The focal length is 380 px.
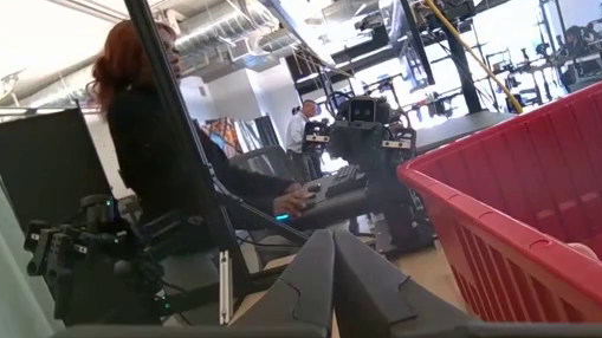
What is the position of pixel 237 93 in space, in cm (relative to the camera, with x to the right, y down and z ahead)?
(-95.1, -111.5, 572.0)

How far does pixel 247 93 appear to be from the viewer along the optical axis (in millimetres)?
5747

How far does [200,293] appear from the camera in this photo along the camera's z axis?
89.0 cm

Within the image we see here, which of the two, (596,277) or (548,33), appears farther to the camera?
(548,33)

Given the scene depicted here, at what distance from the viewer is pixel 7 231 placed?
78.86 inches

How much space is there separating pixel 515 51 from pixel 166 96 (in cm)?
599.5

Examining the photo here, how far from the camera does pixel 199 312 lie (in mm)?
849

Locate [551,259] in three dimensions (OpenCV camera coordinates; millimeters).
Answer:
(102, 37, 154)

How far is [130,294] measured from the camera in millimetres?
891

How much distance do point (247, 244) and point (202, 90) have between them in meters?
5.09

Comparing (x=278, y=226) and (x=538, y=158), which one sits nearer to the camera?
(x=538, y=158)

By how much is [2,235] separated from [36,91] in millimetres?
3537

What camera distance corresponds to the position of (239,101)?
5.72m

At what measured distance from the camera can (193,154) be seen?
794 mm

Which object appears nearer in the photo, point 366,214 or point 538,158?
point 538,158

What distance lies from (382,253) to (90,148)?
215.7cm

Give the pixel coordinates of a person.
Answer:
(149, 138)

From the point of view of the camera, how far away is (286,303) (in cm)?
6.4
